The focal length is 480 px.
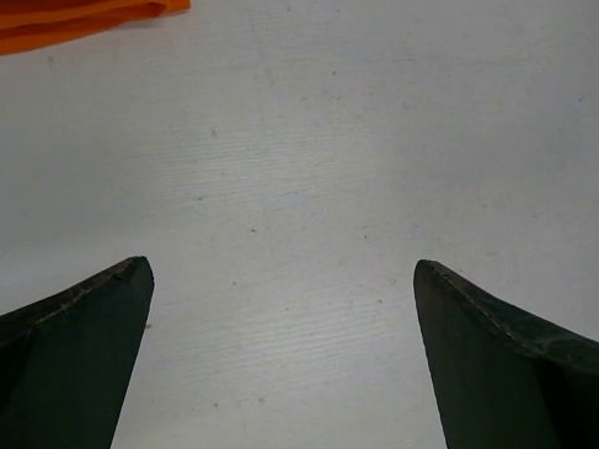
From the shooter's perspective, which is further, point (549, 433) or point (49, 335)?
point (49, 335)

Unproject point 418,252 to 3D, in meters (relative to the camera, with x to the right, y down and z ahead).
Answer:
(0.103, 0.024, 0.417)

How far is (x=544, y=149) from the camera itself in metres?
0.46

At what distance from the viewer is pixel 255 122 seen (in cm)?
37.9

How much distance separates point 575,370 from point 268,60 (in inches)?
14.05

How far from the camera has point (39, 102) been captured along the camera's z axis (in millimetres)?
336

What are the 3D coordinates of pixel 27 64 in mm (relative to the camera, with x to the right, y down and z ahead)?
(-191, -112, 334)

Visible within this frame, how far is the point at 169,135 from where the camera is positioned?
360 mm

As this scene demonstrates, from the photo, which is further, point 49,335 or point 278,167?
point 278,167

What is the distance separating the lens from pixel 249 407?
37.4 centimetres

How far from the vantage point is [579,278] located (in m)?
0.47

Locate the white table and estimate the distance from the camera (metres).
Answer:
(320,162), 0.393 metres

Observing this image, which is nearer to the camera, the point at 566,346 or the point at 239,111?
the point at 566,346

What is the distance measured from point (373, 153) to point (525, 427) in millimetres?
343

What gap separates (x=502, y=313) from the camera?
99 mm

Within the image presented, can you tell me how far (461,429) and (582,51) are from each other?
491 mm

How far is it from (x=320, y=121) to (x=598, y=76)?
0.30 meters

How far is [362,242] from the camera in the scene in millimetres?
402
